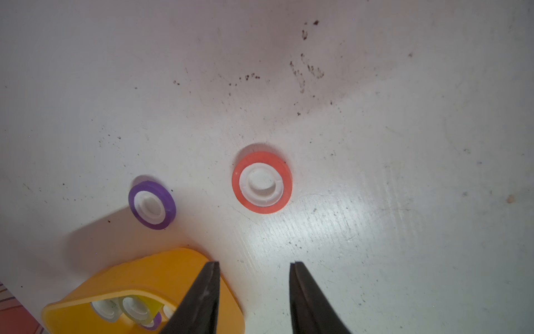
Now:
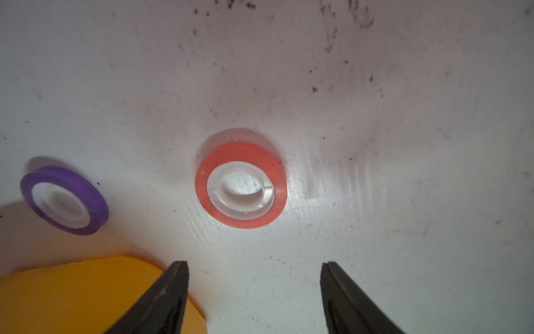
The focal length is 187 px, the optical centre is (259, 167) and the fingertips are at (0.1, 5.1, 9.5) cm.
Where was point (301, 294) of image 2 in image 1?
[321, 280]
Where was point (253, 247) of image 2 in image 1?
[275, 232]
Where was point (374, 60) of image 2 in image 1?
[330, 93]
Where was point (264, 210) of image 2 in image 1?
[278, 197]
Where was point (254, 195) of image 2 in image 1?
[270, 188]
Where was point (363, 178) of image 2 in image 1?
[345, 167]
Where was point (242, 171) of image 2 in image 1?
[261, 170]
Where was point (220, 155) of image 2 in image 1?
[246, 160]
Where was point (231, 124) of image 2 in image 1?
[252, 141]
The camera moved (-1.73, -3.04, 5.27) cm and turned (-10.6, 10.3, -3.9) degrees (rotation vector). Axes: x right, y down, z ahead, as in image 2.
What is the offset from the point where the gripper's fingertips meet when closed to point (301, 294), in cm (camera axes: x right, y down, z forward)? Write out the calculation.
Match in image 1: (321, 280)
Lens distortion: small
Corrected for the turn = (321, 280) rotated by (10.6, -10.3, 3.9) degrees = (276, 236)
Parallax in y = 236 - 294 = -58 px
Pixels from centre = 236 - 167 = 69 px
Depth = (focal length · move down - pixels from centre · move ahead) / parallax = (187 · (-3.04) - 69 · 5.27) / (-58) = (-568.48 - 363.63) / (-58) = -932.11 / (-58) = 16.1 cm
Right of the camera ≈ 3.7 cm
Down from the camera ≈ 10.2 cm
From the fingertips = (right, down, depth) - fingertips = (3.7, 10.2, 16.1) - (0.1, 5.1, 9.5) = (3.6, 5.1, 6.6) cm
Would the fingertips close on that exact spot? no
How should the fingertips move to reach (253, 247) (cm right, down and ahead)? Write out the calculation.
Match in image 1: (275, 232)
Lens distortion: small
Corrected for the turn = (275, 232) rotated by (10.6, -10.3, 3.9) degrees = (238, 195)
Parallax in y = 195 - 247 = -52 px
Pixels from centre = 195 - 167 = 28 px
Depth = (focal length · move down - pixels from centre · move ahead) / parallax = (187 · (-3.04) - 28 · 5.27) / (-52) = (-568.48 - 147.56) / (-52) = -716.04 / (-52) = 13.8 cm
Right of the camera ≈ -0.5 cm
Down from the camera ≈ 5.5 cm
From the fingertips = (right, down, depth) - fingertips = (-0.5, 5.5, 13.8) - (0.1, 5.1, 9.5) = (-0.6, 0.4, 4.3) cm
Would the fingertips close on that exact spot? no
